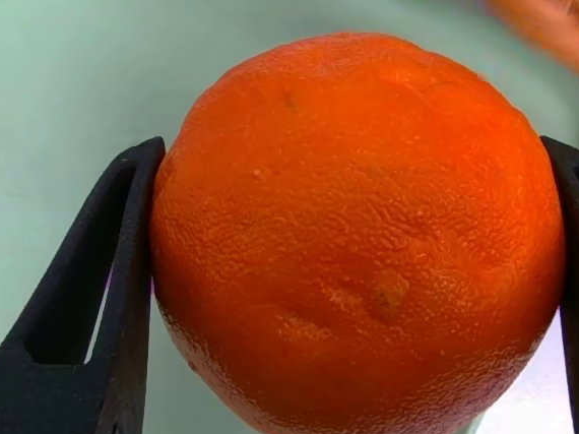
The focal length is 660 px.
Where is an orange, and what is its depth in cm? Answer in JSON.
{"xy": [357, 215], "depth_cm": 8.7}
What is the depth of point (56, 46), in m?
0.228
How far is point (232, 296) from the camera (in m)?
0.092
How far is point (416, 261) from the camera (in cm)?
8.7
